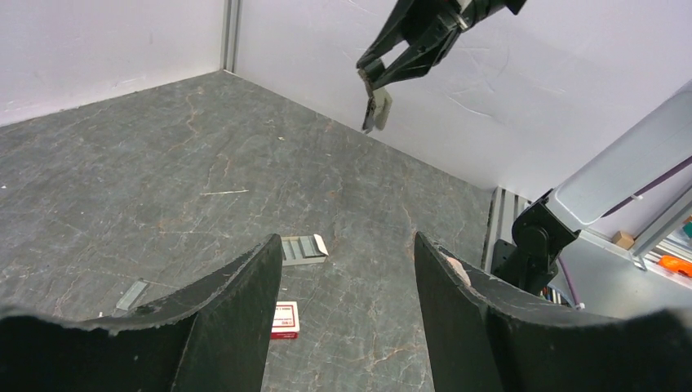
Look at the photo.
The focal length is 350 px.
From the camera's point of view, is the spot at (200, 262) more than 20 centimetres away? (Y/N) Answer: Y.
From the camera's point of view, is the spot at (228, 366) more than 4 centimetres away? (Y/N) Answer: Y.
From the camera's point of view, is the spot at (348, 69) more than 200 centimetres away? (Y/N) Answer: N.
